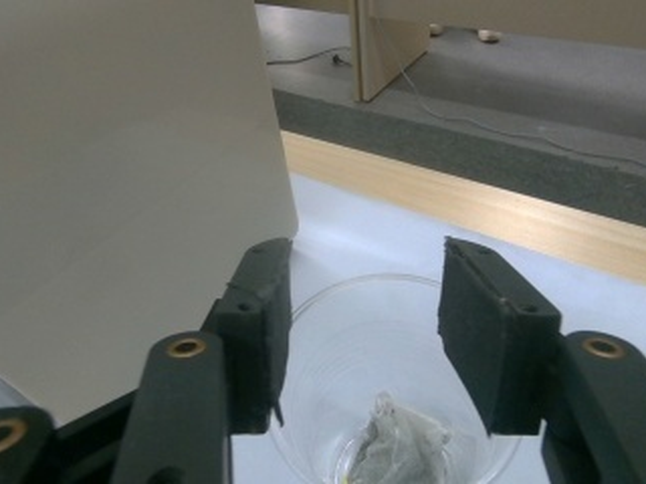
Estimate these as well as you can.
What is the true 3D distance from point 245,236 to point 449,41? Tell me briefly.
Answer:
Around 2151 mm, point to point.
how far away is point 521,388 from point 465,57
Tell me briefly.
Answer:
Roughly 2107 mm in a straight line.
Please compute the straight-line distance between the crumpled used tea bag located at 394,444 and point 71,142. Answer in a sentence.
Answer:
I get 155 mm.
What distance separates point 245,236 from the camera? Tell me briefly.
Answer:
About 229 mm from the camera.
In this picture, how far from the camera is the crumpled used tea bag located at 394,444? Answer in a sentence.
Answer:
I'd say 166 mm.
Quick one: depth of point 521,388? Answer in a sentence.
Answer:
That's 74 mm.
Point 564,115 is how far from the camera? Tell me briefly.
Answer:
Roughly 1523 mm.
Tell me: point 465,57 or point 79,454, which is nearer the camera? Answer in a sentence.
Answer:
The closer one is point 79,454.
